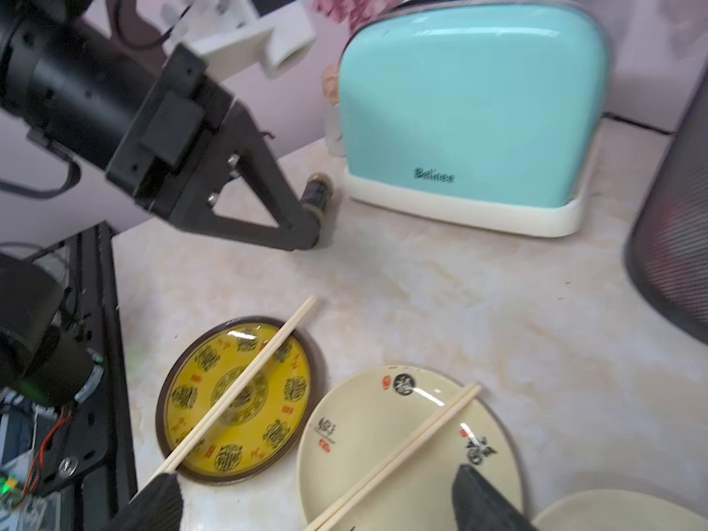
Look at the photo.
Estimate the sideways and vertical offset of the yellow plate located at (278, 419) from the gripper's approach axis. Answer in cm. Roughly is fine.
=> 3 left and 14 down
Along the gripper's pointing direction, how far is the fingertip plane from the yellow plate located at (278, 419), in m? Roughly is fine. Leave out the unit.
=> 0.16
